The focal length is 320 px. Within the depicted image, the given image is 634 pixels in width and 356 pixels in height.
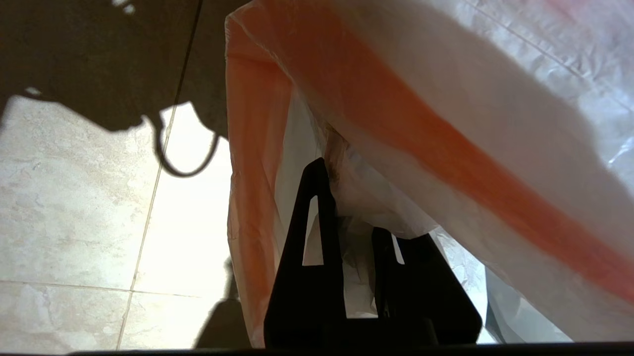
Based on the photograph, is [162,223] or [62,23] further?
[162,223]

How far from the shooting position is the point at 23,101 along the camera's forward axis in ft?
0.969

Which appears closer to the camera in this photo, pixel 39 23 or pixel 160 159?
pixel 39 23

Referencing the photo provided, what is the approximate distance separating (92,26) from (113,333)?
0.364 meters

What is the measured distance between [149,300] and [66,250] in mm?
115

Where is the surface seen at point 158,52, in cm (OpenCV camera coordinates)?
(-15.4, -12.5, 31.3)

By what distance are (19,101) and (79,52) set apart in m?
0.070

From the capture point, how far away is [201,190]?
37.8 cm

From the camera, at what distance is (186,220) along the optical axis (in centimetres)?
38.6

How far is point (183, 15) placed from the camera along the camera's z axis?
30.7cm

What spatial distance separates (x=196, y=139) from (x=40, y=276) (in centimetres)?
23.5

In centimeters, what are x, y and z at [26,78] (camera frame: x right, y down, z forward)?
(-26.0, -9.3, 28.9)

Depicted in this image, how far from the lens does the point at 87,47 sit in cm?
29.4

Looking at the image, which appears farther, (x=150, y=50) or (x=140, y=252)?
(x=140, y=252)

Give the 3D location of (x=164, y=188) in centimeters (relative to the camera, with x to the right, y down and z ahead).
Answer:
(-17.2, 0.8, 36.4)

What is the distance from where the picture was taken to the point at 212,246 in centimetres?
41.1

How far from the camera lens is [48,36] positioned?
0.283 meters

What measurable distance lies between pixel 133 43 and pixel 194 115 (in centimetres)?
8.5

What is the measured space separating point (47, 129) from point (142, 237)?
0.145 meters

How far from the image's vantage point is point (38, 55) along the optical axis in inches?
11.24

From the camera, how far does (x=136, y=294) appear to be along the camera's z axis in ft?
1.333
